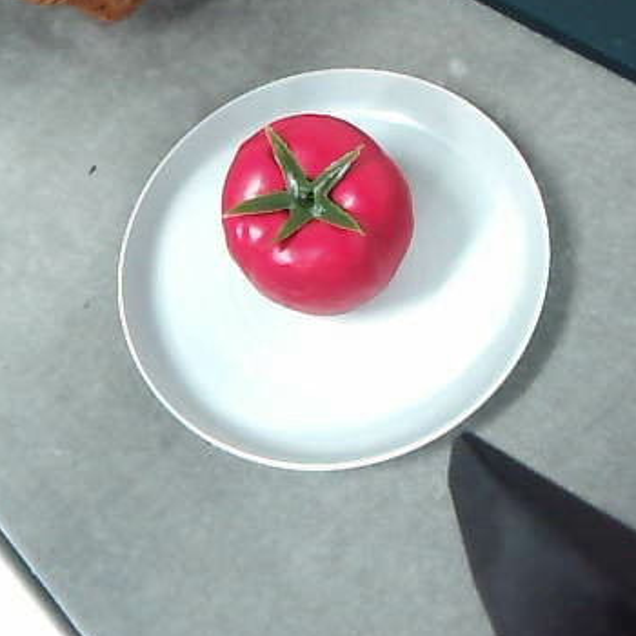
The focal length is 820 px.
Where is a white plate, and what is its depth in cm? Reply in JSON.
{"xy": [235, 362], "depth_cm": 36.3}
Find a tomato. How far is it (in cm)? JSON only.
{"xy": [317, 202], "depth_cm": 31.1}
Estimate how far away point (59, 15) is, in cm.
48.5
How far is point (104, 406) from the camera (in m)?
0.379
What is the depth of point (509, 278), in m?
0.336
